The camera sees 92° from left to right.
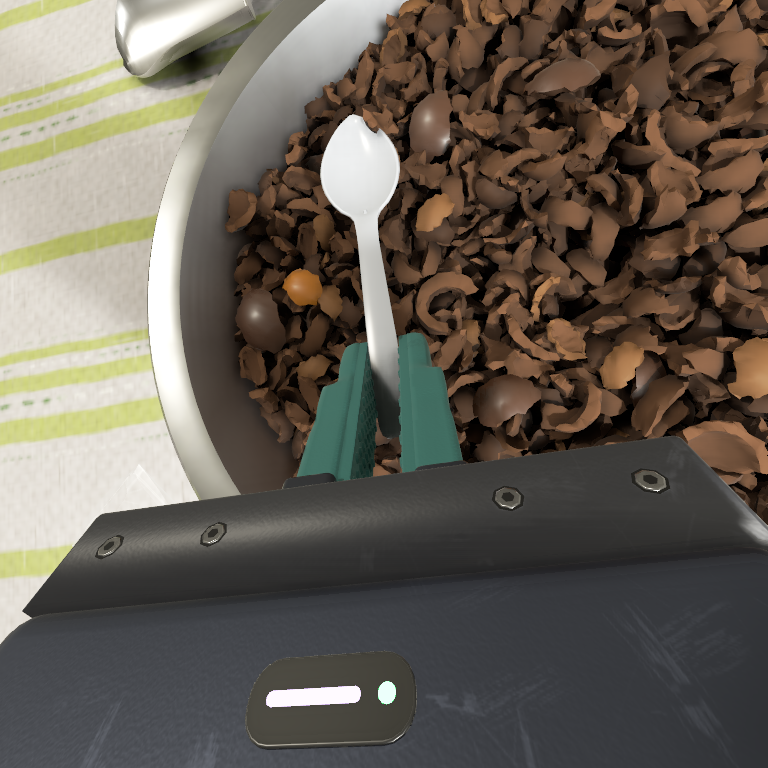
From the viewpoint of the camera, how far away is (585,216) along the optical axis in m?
0.165

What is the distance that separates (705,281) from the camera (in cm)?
14.6

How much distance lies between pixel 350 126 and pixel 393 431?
0.146 m

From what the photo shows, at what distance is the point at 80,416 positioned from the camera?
1.028 ft

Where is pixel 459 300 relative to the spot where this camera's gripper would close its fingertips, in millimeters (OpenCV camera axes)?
(38, -34, 43)

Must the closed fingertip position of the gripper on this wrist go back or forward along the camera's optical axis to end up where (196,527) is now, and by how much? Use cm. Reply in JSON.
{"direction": "back", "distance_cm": 8.6}

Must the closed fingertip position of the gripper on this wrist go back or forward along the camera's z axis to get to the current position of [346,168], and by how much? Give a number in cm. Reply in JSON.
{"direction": "forward", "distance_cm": 2.1}

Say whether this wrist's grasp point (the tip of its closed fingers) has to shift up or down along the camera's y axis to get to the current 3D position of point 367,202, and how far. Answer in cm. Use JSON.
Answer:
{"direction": "up", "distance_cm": 7.1}

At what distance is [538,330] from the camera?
0.182 metres

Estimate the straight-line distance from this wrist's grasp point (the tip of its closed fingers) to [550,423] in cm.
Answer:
8.1

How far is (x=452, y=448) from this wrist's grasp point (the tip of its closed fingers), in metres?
0.072

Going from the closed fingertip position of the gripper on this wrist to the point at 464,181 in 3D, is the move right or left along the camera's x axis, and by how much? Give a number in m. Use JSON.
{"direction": "right", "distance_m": 0.039}

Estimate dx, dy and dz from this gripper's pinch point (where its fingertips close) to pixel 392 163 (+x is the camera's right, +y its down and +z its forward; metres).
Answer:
(0.002, -0.088, 0.012)

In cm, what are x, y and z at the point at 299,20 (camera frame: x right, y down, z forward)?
(-4.7, -20.3, 20.5)

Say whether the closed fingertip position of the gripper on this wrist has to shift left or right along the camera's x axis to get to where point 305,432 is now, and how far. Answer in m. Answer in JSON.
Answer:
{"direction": "left", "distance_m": 0.046}

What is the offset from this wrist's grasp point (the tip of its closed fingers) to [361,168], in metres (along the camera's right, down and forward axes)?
(-0.012, -0.092, 0.021)

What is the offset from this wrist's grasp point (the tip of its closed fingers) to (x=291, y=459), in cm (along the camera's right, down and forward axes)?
(-5.6, 5.4, 6.1)

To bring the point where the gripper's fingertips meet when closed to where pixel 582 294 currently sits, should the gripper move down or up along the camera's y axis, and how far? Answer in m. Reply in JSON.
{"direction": "up", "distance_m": 0.035}
